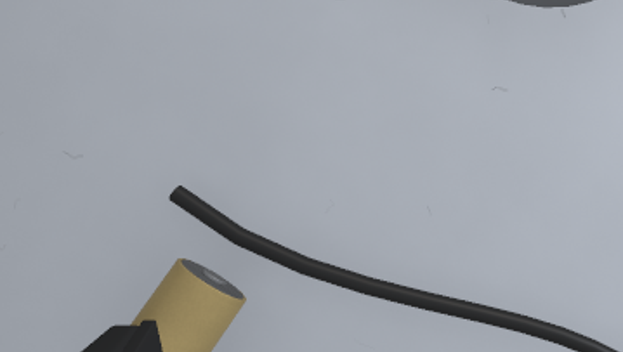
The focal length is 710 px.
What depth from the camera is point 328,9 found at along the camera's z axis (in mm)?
267

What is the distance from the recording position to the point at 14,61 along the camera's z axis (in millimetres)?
277

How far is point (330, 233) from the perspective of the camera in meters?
0.261

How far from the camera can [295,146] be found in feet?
0.868

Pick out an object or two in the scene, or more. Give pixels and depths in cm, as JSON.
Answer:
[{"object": "battery", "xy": [188, 321], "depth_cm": 23.7}]

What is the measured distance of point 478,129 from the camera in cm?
25.8

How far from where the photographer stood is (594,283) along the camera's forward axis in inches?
9.83

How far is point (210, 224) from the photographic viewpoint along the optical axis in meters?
0.260
